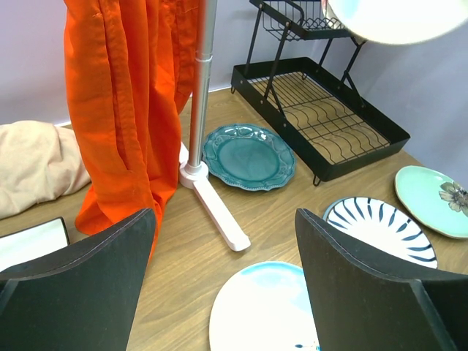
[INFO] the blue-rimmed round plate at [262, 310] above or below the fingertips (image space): below
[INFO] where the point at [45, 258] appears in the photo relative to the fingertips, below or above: below
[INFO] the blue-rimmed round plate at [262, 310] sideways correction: right: 45 mm
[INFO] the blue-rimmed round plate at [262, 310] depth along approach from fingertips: 40 mm
